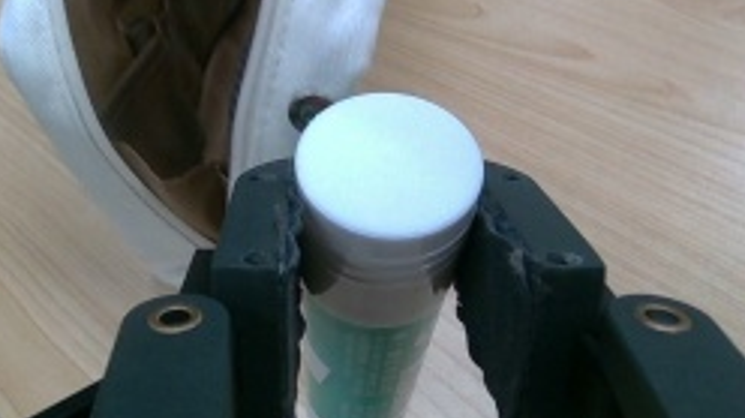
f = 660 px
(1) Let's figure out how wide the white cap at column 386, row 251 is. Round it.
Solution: 1 inch.
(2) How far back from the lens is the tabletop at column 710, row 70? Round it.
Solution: 10 inches.
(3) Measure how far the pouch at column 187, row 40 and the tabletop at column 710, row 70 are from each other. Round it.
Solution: 8 inches.
